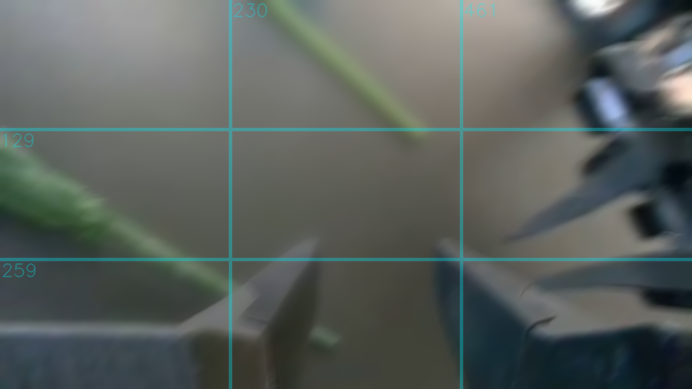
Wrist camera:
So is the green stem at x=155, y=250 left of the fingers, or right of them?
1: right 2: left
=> 2
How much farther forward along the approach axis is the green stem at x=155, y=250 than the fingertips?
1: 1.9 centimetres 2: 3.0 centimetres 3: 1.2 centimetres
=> 2
